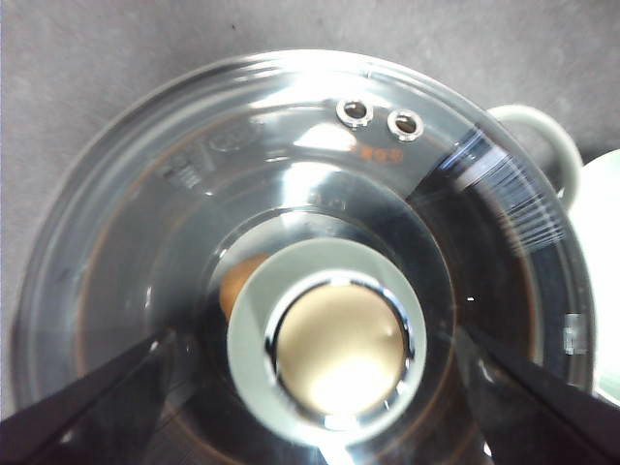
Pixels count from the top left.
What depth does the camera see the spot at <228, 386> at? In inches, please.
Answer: 10.7 in
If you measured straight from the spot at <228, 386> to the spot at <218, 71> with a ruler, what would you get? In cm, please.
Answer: 18.4 cm
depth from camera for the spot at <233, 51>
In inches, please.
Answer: 13.6 in
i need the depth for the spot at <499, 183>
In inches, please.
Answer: 8.4 in
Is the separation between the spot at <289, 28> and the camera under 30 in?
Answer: Yes
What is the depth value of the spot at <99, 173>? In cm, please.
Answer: 18.5 cm
